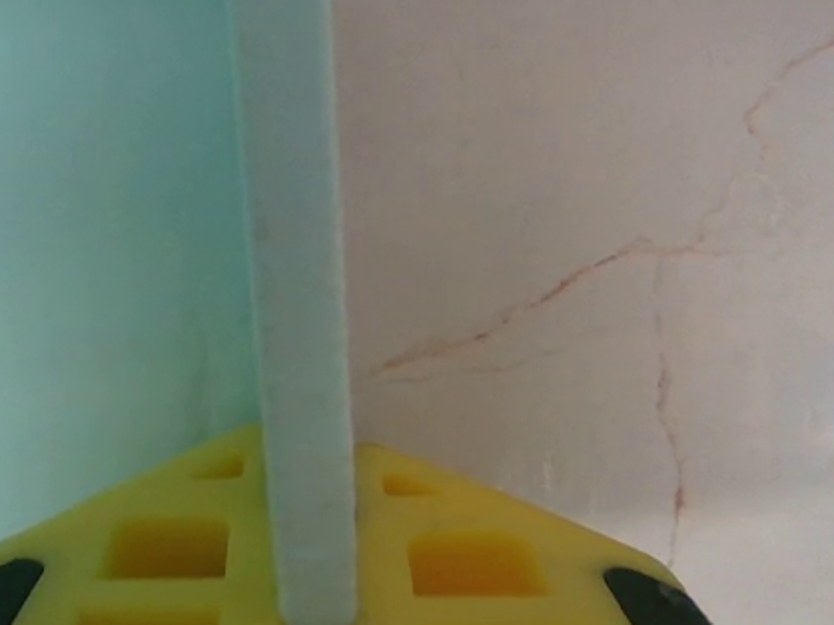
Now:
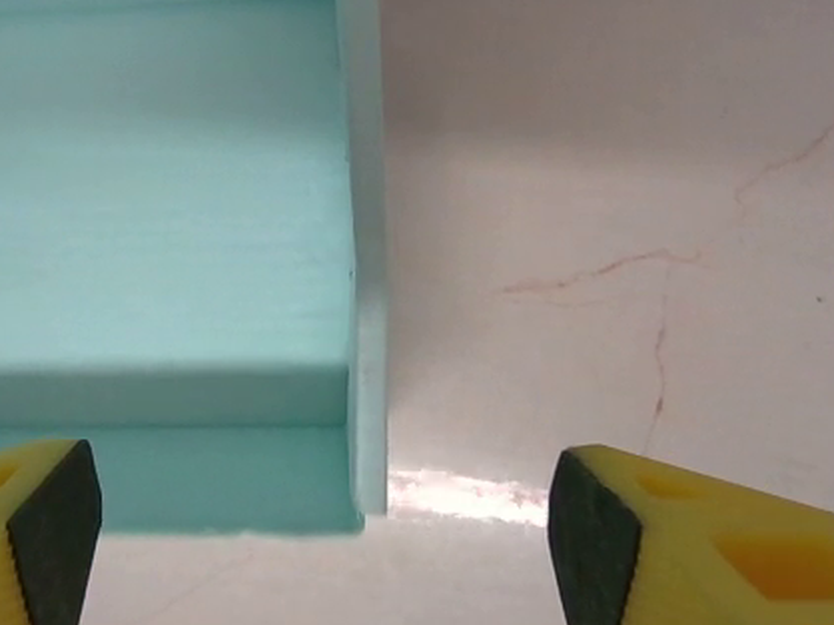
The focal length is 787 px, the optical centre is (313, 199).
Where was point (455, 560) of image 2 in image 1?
out of view
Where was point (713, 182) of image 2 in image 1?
[705, 106]
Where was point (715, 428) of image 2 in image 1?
[772, 512]
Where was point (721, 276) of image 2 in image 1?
[743, 264]
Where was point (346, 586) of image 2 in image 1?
out of view
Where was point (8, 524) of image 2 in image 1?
on the gripper
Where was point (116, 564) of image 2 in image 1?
out of view
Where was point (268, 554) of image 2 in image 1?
out of view
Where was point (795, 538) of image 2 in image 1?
on the gripper
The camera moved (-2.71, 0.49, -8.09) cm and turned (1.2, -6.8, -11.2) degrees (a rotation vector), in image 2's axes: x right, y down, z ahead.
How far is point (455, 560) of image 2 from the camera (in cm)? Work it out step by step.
Match in image 1: out of view, so can't triangulate
Estimated depth ≈ 18.6 cm
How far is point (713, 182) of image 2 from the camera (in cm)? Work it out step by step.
Match in image 1: (705, 106)
Lens distortion: small
Corrected for the turn = (705, 106) rotated by (-1.2, 6.8, 11.2) degrees = (838, 209)
Shift in x = 838 - 713 = 125 px
Pixels from centre = 838 - 313 = 525 px
Depth = (focal length · move right - pixels from centre · move ahead) / shift = (787 · (-2.71) - 525 · (-8.09)) / 125 = (-2132.77 - (-4247.25)) / 125 = 2114.48 / 125 = 16.9 cm
